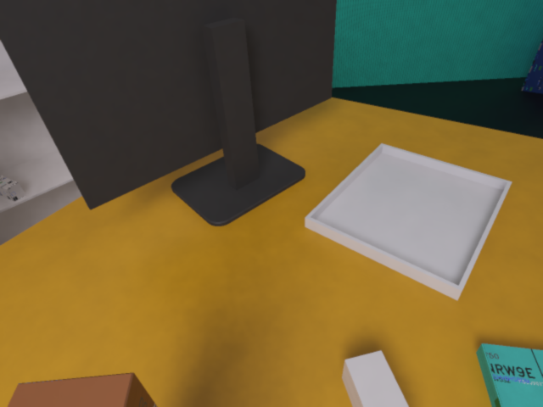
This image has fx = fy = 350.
1. Please tell me the depth of the monitor at [172, 91] as seen from the camera. Answer in a sentence.
It's about 488 millimetres away.
2. Please tell me the depth of the tray at [413, 215] as seen from the camera. Answer in a sentence.
It's about 560 millimetres away.
3. Please tell me the depth of the surface at [443, 289] as seen from the camera. Answer in a sentence.
It's about 445 millimetres away.
4. Please tell me the depth of the surface at [531, 337] as seen from the camera. Answer in a sentence.
It's about 398 millimetres away.
5. Please tell me the depth of the surface at [78, 333] as seen from the camera. Answer in a sentence.
It's about 436 millimetres away.
